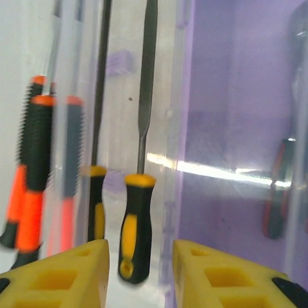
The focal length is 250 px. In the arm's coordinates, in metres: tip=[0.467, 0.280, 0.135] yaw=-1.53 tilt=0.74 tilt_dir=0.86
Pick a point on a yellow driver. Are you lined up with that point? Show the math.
Yellow driver: pixel (136, 224)
Spot straight below the gripper: (226, 206)
Offset right in the image ≈ -0.024 m
Offset up in the image ≈ 0.001 m
Image right, in the arm's axes = (cos(yaw), sin(yaw)) = (cos(-1.53), sin(-1.53)) = (0.041, -0.999)
Image up, in the arm's axes = (-sin(yaw), cos(yaw)) = (0.999, 0.041)
Move = offset right × image right + offset up × image up = -0.024 × (0.041, -0.999) + 0.001 × (0.999, 0.041) = (0.000, 0.024) m
Goal = tip + move = (0.467, 0.280) + (0.000, 0.024) = (0.467, 0.304) m
Length of the move = √(0.000² + 0.024²) = 0.024 m
Lined up (within 0.02 m)? 0.024 ≥ 0.02, so no
